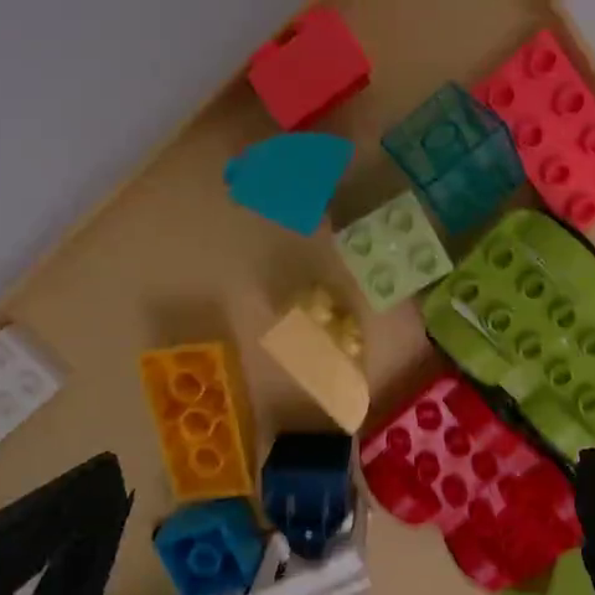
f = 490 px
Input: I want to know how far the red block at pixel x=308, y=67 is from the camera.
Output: The red block at pixel x=308, y=67 lies at roughly 0.148 m from the camera.
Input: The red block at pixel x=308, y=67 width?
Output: The span of the red block at pixel x=308, y=67 from edge to edge is 0.034 m.
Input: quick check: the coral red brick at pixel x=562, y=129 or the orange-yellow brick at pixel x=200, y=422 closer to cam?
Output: Checking the coral red brick at pixel x=562, y=129 against the orange-yellow brick at pixel x=200, y=422, the one with less depth is the coral red brick.
